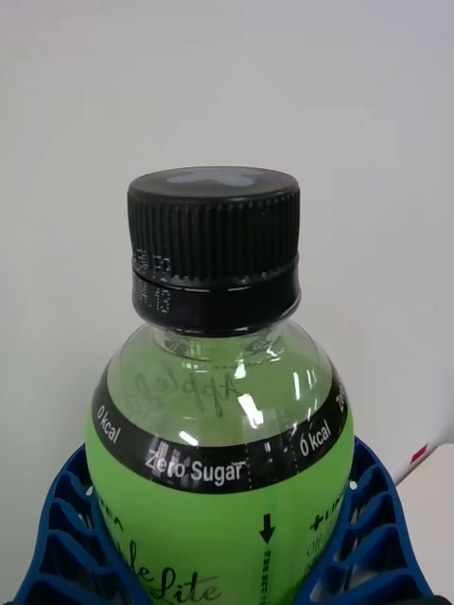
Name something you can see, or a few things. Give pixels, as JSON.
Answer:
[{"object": "PET bottle", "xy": [223, 444]}]

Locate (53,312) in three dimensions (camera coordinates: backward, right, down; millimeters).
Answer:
(-224, -104, 5)

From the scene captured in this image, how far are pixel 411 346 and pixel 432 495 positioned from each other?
244 mm

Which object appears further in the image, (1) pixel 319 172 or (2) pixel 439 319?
(2) pixel 439 319

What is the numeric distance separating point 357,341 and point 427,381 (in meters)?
0.173

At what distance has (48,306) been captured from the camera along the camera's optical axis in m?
0.222

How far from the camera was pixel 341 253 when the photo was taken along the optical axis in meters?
0.330

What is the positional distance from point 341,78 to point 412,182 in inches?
5.15

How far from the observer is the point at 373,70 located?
0.286 m

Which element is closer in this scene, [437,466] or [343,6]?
[343,6]

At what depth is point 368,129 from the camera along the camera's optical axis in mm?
300

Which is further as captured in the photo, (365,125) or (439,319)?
(439,319)

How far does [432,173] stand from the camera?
1.188 feet

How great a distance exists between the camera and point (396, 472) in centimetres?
54.0

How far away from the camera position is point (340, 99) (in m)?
0.278

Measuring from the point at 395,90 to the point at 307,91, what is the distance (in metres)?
0.095

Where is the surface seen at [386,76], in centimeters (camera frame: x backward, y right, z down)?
(-29.5, 12.9, -18.3)

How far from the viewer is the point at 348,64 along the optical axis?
0.274 metres
